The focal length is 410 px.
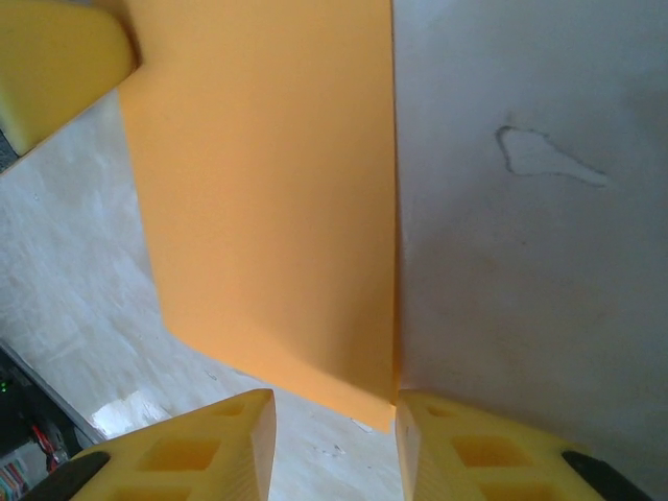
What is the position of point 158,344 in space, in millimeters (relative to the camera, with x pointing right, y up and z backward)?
(-75, -38, -173)

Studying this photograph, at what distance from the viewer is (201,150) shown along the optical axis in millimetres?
111

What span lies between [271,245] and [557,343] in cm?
6.8

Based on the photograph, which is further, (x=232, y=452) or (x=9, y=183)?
(x=9, y=183)

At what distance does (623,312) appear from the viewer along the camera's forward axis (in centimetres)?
6.2

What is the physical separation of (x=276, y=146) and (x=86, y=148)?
0.331ft

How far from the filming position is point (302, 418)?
4.93 inches

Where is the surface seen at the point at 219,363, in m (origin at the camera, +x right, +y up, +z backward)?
(-0.041, -0.039, -0.146)

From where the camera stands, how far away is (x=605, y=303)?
6.3 cm

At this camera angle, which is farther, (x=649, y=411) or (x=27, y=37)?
(x=27, y=37)

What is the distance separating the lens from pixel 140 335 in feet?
0.60

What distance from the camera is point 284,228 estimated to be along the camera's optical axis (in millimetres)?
101

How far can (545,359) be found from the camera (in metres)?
0.07

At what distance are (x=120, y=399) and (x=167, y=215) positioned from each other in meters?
0.15

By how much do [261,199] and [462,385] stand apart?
0.06 m

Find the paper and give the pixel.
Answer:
(271, 188)

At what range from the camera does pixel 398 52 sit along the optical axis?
70 mm
